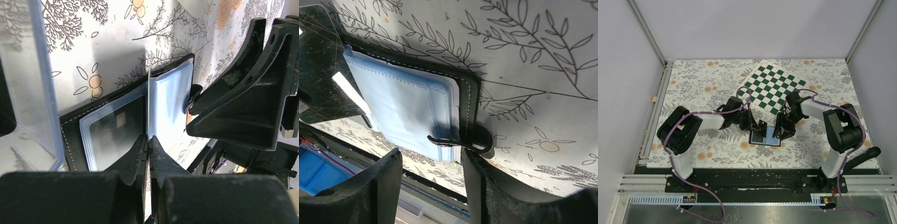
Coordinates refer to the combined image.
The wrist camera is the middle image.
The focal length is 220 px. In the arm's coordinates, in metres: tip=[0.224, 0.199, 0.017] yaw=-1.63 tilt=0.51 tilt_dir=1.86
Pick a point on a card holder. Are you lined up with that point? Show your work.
Card holder: pixel (468, 96)
Spot straight below the gripper: (436, 144)
Error right in the image ~ 0.015 m
Error up in the image ~ 0.056 m
Image right, in the arm's axes = (cos(yaw), sin(yaw)) = (cos(-1.63), sin(-1.63)) = (-0.059, -0.998)
Image up, in the arm's axes = (-sin(yaw), cos(yaw)) = (0.998, -0.059)
Move = error right * image right + error up * image up = 0.015 * (-0.059, -0.998) + 0.056 * (0.998, -0.059) = (0.055, -0.018) m
Goal = tip + move = (0.224, 0.199) + (0.055, -0.018) = (0.279, 0.181) m
Length of the move = sqrt(0.055**2 + (-0.018)**2) = 0.058 m
Lined up (within 0.02 m)? 0.058 >= 0.02, so no
